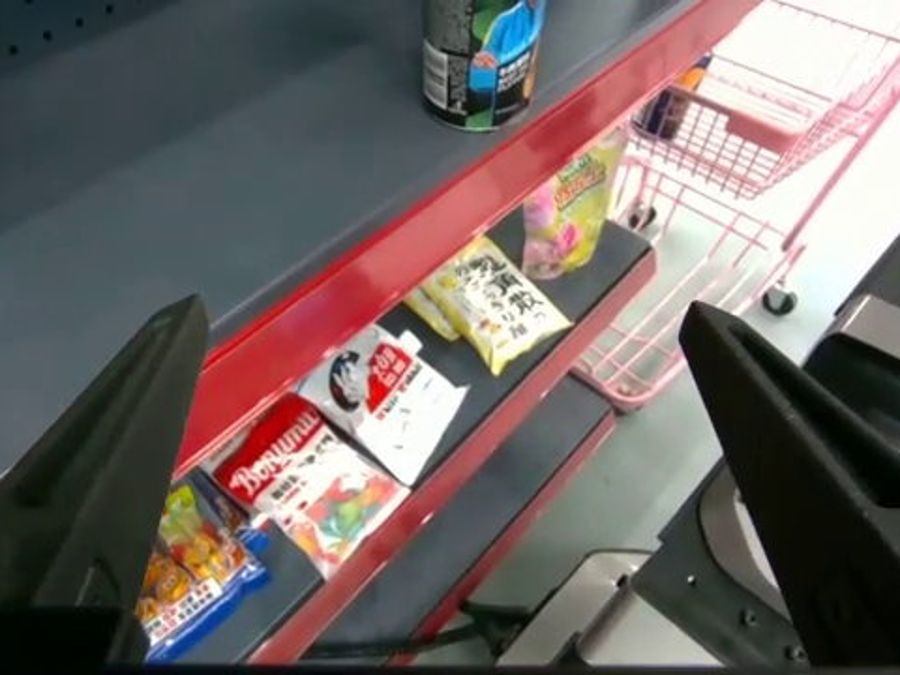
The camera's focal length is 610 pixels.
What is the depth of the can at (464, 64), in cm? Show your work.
Real span ≈ 6.2 cm
Edge pixels: (425, 63), (535, 66)
Span in the image = √((535 − 425)² + (66 − 63)²) = 110 px
Depth = focal length × real span ÷ span in the image = 610 × 6.2 ÷ 110 = 34.4 cm
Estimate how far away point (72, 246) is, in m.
0.314
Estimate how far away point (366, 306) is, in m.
0.317
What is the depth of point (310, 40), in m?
0.429
